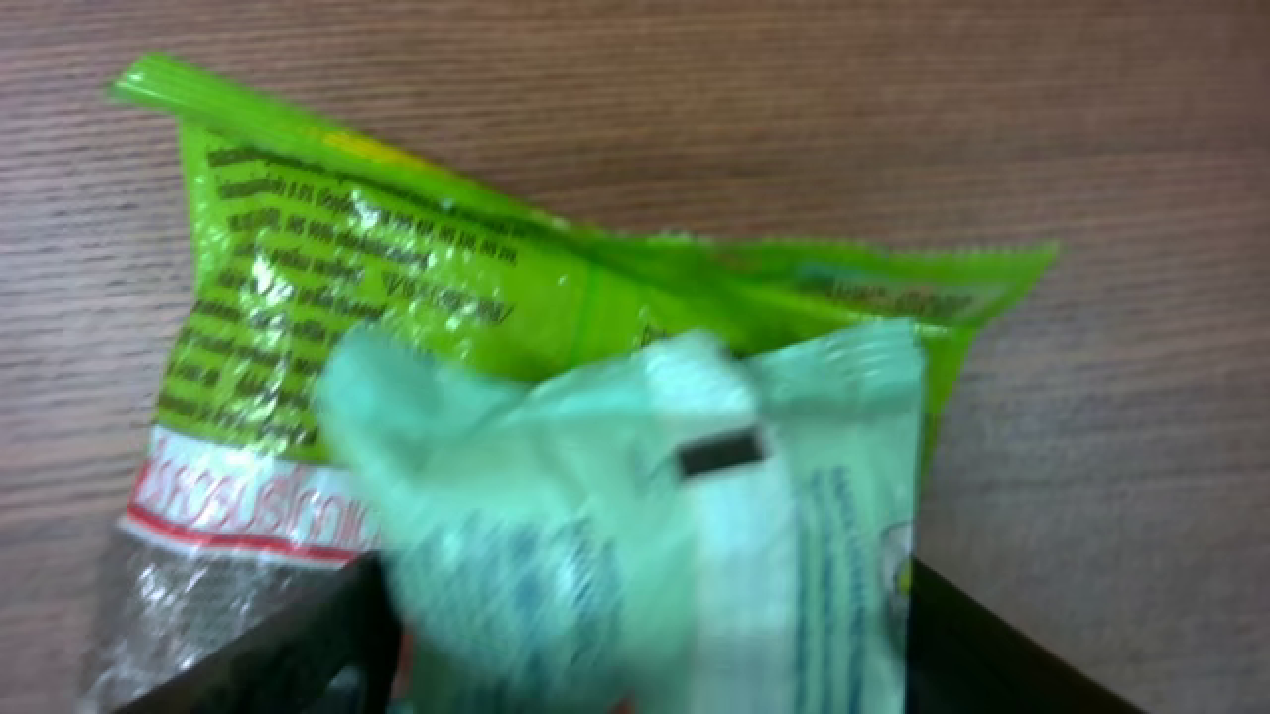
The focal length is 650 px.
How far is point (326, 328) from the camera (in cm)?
10.0
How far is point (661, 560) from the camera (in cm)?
7.3
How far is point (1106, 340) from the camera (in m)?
0.141
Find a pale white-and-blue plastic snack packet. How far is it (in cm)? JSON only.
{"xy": [645, 508], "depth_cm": 7.4}
